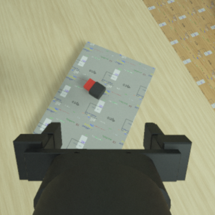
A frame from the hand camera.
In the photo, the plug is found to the left of the gripper.
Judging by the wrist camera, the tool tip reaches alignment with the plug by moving up.
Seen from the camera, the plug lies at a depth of 26 cm.
